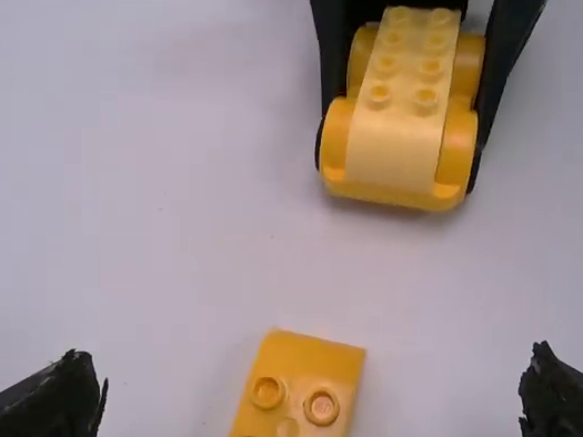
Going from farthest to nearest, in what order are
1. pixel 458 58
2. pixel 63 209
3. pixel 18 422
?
pixel 63 209, pixel 458 58, pixel 18 422

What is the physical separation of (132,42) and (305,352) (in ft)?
0.747

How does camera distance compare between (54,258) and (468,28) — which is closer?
(54,258)

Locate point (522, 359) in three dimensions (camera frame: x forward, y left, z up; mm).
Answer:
(139, -76, -46)

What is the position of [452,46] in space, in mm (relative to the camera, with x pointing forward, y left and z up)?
(168, -63, 68)

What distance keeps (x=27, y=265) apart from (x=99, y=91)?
0.358 ft

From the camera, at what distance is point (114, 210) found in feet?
0.650

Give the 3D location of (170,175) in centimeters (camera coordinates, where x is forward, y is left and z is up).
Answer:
(20.5, 5.6, 2.0)

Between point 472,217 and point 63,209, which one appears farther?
point 63,209

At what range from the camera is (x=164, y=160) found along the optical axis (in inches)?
8.29

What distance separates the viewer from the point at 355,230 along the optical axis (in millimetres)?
174

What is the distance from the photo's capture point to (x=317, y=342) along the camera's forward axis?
5.24 inches

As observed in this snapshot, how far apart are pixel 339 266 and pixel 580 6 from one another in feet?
0.666

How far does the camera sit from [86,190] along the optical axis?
20.8cm

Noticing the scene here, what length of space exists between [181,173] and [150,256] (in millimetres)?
44

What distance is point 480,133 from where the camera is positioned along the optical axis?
0.550 ft

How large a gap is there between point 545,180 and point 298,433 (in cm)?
13.9

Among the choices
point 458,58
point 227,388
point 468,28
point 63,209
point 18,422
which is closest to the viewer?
point 18,422

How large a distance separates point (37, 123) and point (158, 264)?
126mm

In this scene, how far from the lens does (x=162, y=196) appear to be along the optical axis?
0.651 feet

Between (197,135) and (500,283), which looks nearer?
(500,283)

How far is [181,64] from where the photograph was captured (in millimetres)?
250

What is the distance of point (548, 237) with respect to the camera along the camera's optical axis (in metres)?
0.160
